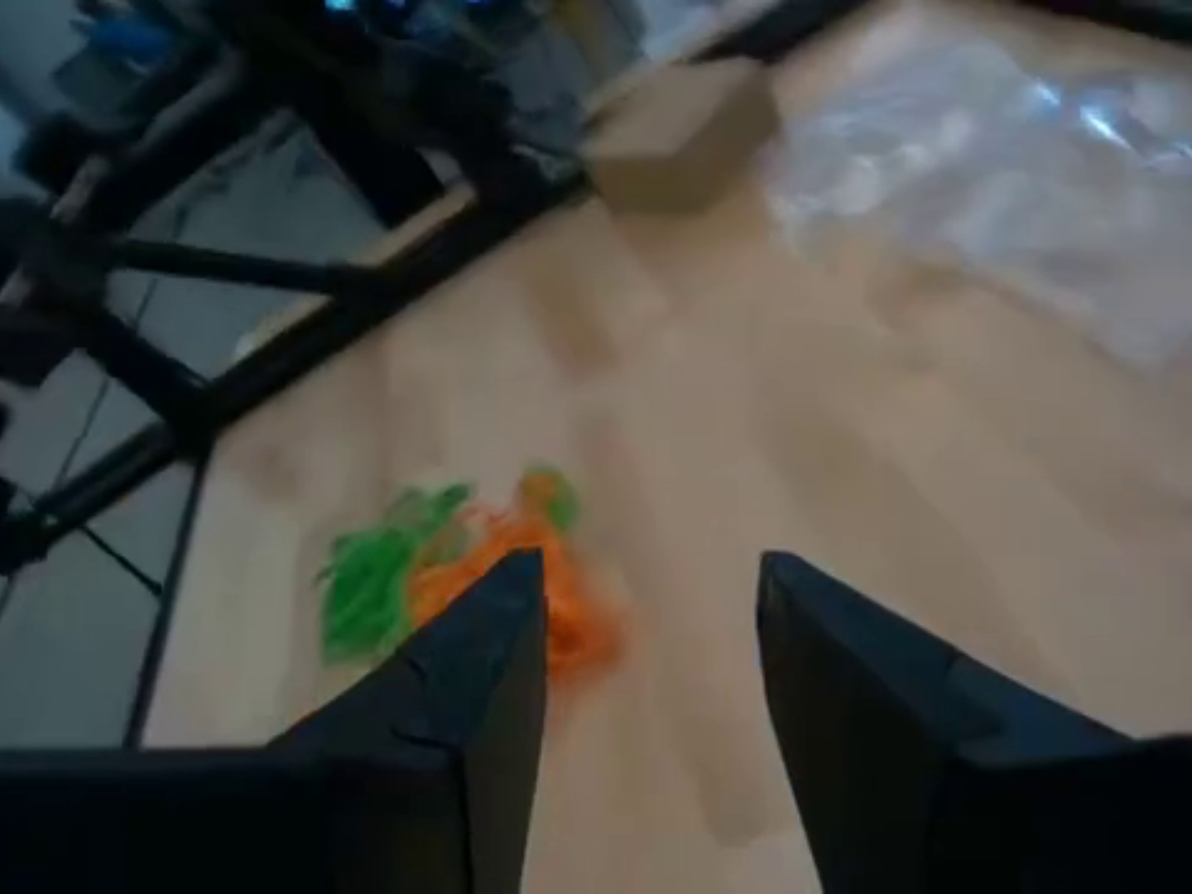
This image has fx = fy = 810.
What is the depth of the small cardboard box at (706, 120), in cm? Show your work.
Actual size ≈ 14.2 cm
Endpoints: (601, 196), (767, 78)
Size in pixels = sqrt((767 - 601)^2 + (196 - 78)^2) = 204 px
Depth = focal length * actual size / size in pixels = 810 * 14.2 / 204 = 56.4 cm
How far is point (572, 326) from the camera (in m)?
0.56
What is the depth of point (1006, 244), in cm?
39.0
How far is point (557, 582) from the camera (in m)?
0.39
